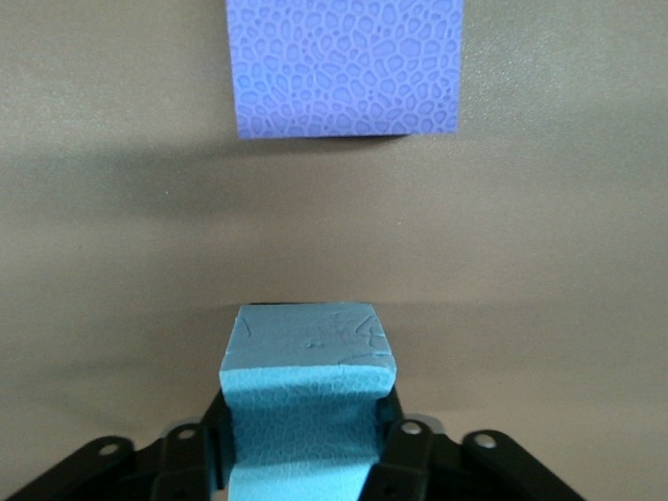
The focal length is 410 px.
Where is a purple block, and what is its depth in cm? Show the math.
Position in the image: (343, 67)
Endpoints: (232, 69), (459, 69)
Apparent span = 459 - 232 = 227 px
Physical span ≈ 5.4 cm
Distance from the camera = focal length × physical span / apparent span = 410 × 5.4 / 227 = 9.8 cm
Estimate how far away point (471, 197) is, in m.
0.163
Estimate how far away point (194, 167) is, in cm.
15.8
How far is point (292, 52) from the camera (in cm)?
9.4
